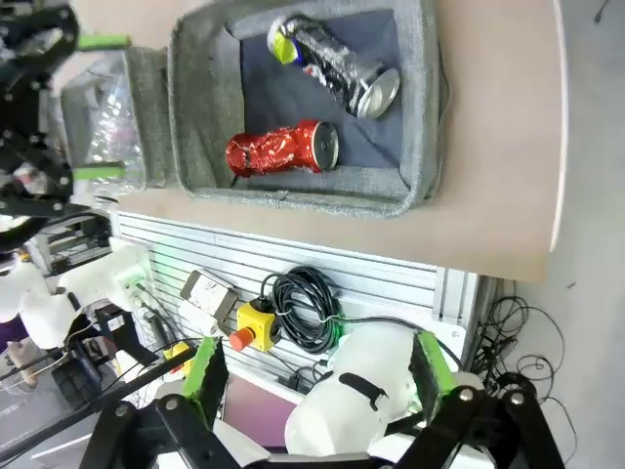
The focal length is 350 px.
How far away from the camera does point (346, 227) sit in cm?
40.2

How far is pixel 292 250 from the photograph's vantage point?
2.105ft

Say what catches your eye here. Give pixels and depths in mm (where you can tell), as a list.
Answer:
- yellow stop button box (254, 327): 677 mm
- basket (414, 116)

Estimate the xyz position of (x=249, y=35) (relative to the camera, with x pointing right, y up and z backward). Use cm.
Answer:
(-7.8, 25.1, -37.7)

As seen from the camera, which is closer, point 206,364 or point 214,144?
point 206,364

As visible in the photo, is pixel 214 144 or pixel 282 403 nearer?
pixel 214 144

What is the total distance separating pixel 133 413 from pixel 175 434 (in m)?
0.016

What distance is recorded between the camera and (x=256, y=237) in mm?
685

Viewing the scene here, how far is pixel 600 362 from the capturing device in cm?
88.9

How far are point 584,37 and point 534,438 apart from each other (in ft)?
3.732

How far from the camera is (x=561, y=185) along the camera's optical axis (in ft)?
0.853

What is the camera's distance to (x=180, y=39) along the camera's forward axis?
35.1 centimetres

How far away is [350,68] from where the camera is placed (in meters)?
0.285

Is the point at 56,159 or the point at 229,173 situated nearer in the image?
the point at 56,159

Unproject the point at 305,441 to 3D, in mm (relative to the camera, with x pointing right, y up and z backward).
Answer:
(-9, -231, -365)

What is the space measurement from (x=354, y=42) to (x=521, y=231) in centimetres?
24.7

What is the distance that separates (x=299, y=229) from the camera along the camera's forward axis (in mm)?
440

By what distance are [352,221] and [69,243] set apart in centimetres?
244.8
